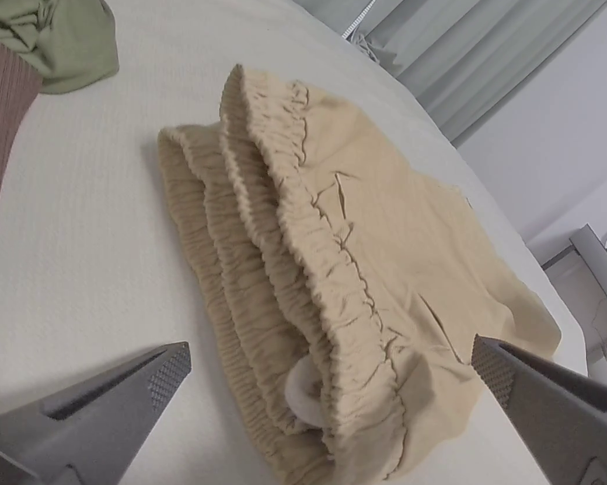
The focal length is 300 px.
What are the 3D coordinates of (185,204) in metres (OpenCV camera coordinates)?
(-0.049, -0.015, 0.121)

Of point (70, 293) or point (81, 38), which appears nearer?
point (70, 293)

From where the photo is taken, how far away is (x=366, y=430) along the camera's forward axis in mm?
81

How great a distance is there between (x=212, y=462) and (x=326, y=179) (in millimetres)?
135

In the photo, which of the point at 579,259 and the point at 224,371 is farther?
the point at 579,259

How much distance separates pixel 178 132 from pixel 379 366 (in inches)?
4.61

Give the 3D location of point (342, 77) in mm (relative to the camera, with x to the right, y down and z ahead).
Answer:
(70, -303, 500)

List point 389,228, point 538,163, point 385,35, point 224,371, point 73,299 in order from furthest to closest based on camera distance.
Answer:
point 538,163 → point 385,35 → point 389,228 → point 224,371 → point 73,299

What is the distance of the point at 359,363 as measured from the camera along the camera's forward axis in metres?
0.085

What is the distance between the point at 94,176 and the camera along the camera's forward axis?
0.359 feet

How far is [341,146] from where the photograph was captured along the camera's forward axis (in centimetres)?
16.8

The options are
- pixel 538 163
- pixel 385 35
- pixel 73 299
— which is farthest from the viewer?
pixel 538 163

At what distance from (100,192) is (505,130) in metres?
2.318

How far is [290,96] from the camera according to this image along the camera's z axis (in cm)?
11.4

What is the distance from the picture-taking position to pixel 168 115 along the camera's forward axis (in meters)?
0.156

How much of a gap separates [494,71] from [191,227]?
205.9cm

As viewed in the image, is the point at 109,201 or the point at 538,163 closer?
the point at 109,201

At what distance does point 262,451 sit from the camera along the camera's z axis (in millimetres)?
97

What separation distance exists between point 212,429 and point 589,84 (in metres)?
2.470

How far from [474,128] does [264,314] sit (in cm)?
232.6

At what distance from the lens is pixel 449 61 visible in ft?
4.486

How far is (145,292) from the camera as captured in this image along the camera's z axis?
0.103 m

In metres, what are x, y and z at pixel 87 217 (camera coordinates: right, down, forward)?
(-0.081, -0.007, 0.100)
